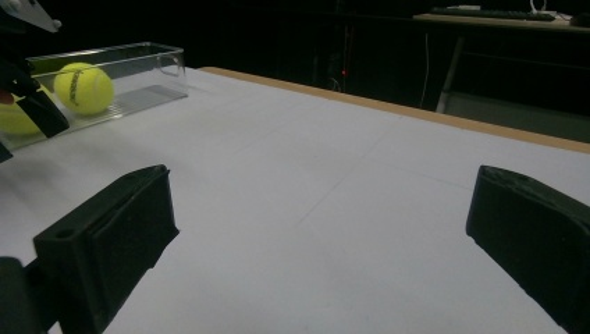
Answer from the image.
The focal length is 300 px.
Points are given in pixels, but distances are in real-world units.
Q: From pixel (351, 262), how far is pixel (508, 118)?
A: Around 1607 millimetres.
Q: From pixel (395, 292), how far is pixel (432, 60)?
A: Around 1596 millimetres.
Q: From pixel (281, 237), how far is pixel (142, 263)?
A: Around 152 millimetres.
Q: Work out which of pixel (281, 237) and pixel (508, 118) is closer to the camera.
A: Pixel (281, 237).
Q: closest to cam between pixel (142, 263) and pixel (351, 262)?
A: Pixel (142, 263).
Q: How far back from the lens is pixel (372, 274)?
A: Around 195 millimetres.
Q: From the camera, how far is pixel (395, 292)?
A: Around 184 millimetres.
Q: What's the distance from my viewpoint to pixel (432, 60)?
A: Around 1516 millimetres.
